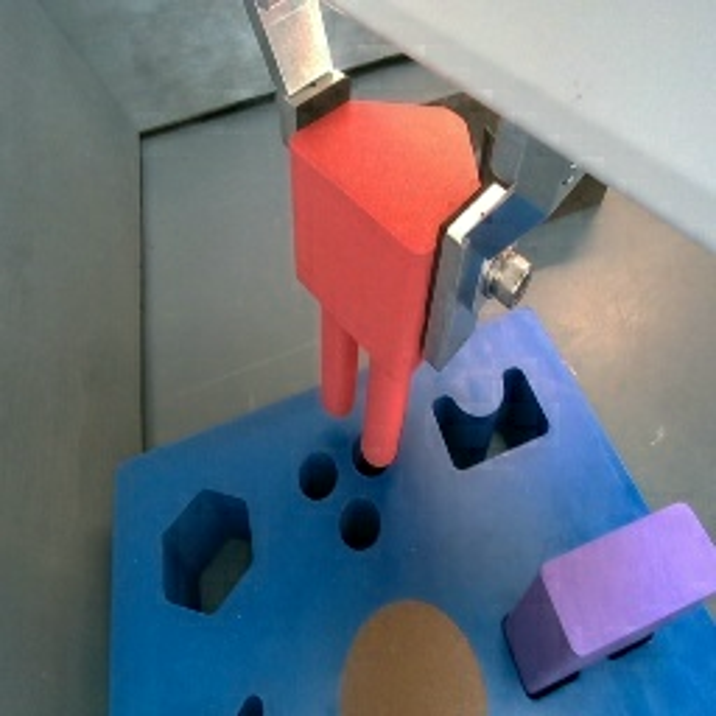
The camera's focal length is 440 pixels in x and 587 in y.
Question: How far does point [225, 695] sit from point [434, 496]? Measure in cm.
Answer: 11 cm.

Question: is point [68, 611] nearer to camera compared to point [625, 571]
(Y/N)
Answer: N.

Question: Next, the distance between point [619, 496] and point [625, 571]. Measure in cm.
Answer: 7 cm.

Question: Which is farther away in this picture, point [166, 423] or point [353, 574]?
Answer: Point [166, 423].

